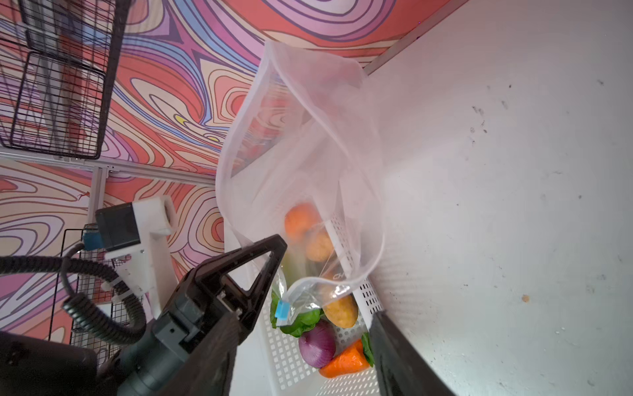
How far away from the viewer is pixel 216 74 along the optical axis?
18.14 inches

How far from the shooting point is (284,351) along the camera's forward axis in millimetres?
442

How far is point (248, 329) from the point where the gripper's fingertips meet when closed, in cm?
12.1

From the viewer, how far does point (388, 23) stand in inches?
15.34

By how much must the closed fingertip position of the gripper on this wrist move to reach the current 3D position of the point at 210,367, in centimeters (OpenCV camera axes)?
(-2.8, -0.1, -2.6)

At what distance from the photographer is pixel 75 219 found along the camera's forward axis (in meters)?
0.63

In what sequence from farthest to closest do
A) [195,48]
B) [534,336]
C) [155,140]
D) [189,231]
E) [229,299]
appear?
[189,231] → [155,140] → [195,48] → [534,336] → [229,299]

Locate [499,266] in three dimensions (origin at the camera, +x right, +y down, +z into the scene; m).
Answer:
(0.241, 0.080, 0.272)

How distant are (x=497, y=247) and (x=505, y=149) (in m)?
0.12

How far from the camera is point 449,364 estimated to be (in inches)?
11.77

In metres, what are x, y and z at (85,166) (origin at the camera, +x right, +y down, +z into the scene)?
(-0.655, -0.087, 0.664)

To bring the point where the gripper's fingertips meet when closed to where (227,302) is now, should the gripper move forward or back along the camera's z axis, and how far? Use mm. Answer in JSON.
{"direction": "forward", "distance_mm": 96}

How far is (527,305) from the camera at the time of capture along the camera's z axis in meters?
0.25

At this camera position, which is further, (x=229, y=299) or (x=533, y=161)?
(x=533, y=161)

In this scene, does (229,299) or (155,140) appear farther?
(155,140)

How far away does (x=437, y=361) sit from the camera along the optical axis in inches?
12.21

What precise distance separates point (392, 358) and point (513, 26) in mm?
411

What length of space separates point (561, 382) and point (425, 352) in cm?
13.4

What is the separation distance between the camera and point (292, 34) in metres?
0.40

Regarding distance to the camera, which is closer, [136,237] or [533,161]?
[136,237]

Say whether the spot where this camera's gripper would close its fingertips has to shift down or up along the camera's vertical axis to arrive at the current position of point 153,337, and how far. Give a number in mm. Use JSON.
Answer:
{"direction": "down", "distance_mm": 51}

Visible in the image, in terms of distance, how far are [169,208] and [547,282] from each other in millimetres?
397

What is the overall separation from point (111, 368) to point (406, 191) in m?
0.39

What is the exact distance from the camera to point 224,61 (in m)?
0.44

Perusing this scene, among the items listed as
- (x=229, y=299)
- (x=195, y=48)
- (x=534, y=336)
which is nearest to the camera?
(x=229, y=299)

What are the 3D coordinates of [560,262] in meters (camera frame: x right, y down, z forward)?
(0.275, 0.066, 0.238)

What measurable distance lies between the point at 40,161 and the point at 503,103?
1034 millimetres
